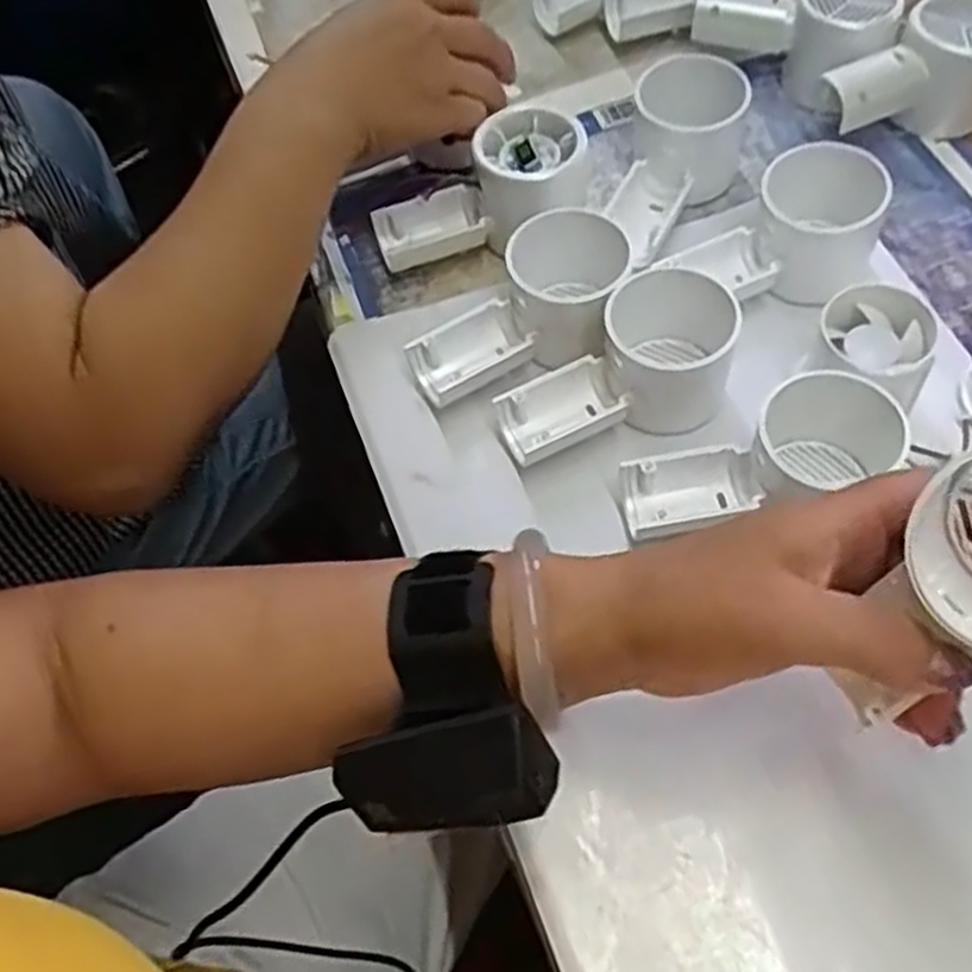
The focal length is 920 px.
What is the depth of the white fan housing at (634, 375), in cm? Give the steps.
Endpoints: (495, 400), (736, 345)
Real span ≈ 11.4 cm
Span in pixels = √((736 − 495)² + (400 − 345)²) = 247 px
Distance from the camera = focal length × real span / span in pixels = 920 × 11.4 / 247 = 42.5 cm
